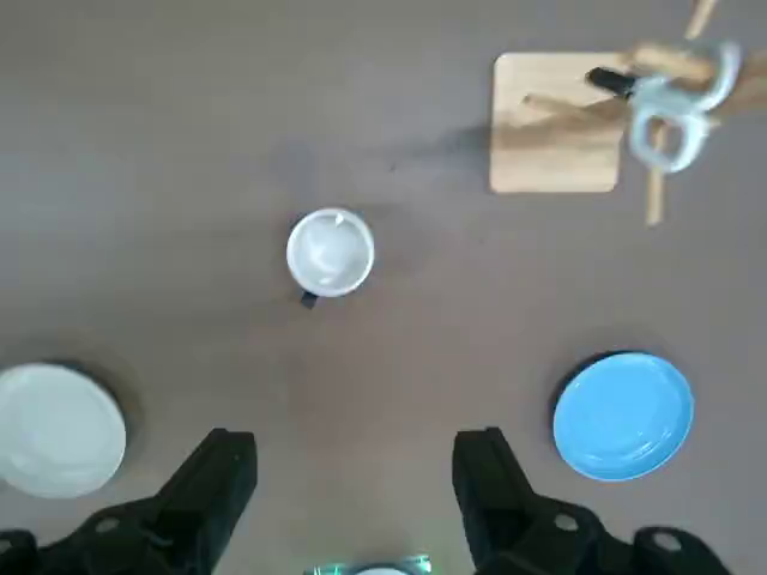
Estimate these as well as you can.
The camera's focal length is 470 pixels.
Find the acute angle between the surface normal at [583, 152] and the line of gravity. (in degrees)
~2 degrees
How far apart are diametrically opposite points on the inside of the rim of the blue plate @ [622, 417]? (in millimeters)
~183 mm
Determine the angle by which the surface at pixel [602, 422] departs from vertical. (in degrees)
~90 degrees
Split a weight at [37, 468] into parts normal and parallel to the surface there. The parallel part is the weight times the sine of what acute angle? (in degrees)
~9 degrees
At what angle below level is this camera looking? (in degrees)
~76 degrees
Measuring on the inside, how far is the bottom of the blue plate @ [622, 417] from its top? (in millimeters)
~18 mm
